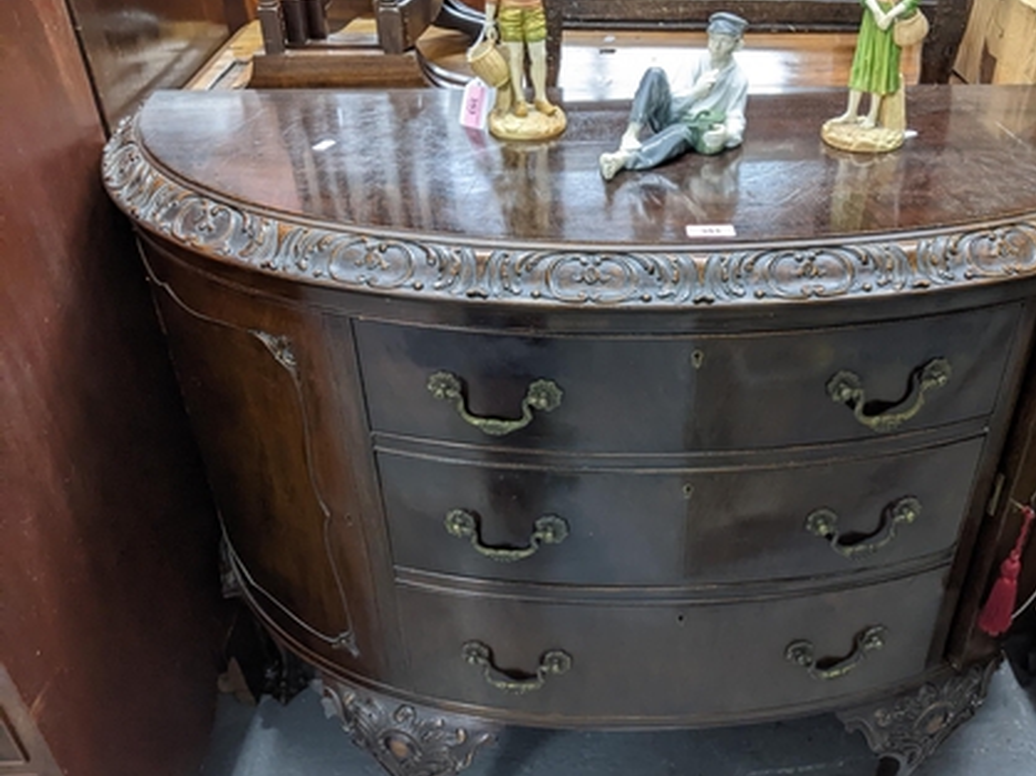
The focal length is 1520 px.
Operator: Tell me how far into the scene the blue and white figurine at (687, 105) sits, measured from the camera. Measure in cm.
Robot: Roughly 165.3 cm.
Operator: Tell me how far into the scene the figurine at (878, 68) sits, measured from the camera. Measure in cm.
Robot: Roughly 164.0 cm.
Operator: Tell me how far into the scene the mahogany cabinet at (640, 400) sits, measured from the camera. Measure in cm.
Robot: Roughly 153.6 cm.
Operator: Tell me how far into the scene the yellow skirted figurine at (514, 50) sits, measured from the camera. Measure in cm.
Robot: Roughly 163.3 cm.
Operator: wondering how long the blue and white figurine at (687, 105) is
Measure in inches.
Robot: Roughly 8.9 in.
